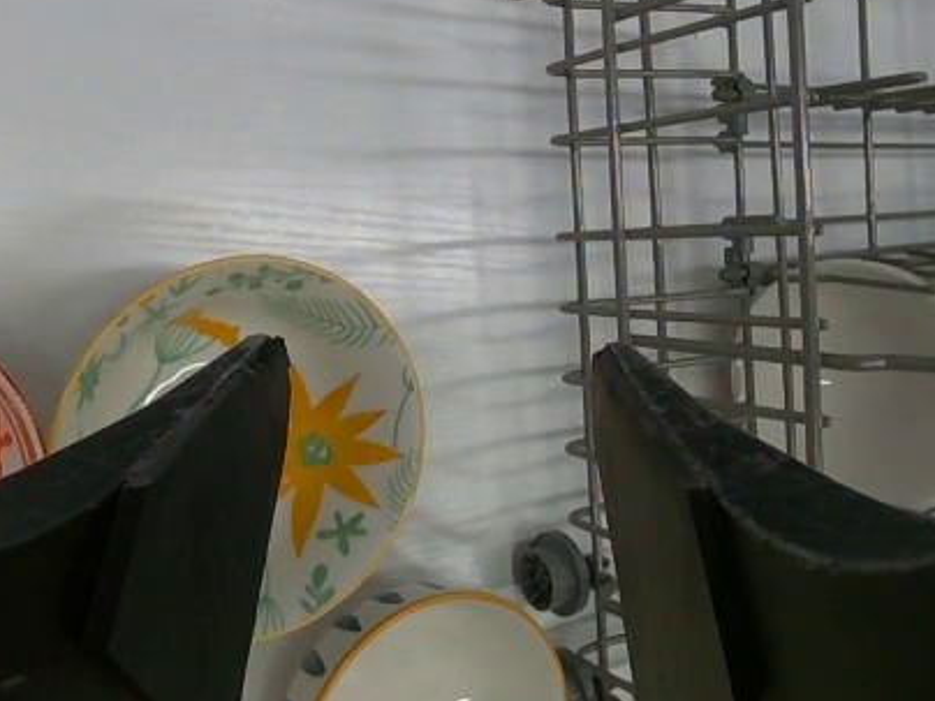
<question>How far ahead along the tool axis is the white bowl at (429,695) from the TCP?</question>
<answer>0.7 cm</answer>
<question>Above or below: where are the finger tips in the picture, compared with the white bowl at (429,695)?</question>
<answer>above</answer>
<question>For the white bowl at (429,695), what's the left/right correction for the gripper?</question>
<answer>left 1.4 cm</answer>
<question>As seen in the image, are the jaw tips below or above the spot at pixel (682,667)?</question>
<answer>above</answer>
